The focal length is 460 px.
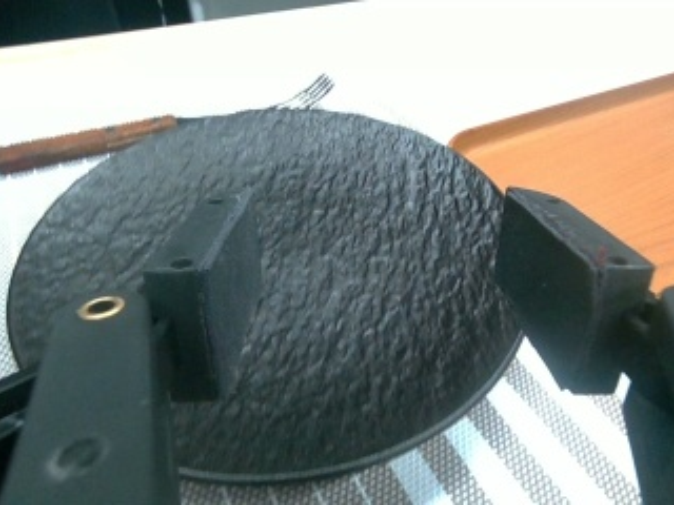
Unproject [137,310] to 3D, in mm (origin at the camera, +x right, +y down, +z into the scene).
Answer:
(-32, 9, 75)

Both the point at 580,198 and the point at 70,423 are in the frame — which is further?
the point at 580,198

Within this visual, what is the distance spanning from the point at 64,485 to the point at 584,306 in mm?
80

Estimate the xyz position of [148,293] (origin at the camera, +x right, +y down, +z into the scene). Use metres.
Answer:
(-0.032, 0.007, 0.078)

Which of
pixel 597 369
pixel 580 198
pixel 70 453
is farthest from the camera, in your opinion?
pixel 580 198

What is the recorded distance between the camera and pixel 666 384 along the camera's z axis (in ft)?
0.215

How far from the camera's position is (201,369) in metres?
0.081

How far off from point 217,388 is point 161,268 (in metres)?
0.024

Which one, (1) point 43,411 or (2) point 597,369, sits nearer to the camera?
(1) point 43,411

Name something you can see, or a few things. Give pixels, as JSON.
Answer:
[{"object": "tray", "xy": [668, 158]}]

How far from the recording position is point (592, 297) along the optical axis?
7.7 cm

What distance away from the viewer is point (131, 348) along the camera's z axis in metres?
0.067

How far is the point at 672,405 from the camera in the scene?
0.207 feet

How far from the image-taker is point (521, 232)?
10.0 centimetres

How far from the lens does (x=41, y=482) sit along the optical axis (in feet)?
0.158

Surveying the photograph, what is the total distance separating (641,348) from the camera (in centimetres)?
7.3

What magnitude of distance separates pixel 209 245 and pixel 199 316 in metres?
0.014
